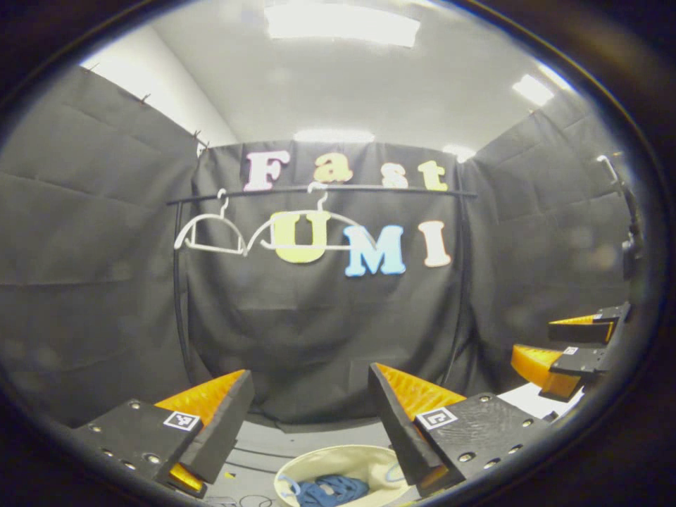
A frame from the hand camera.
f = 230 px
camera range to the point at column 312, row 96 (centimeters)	207
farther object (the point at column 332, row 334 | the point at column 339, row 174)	point at column 339, row 174
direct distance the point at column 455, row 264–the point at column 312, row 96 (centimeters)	256
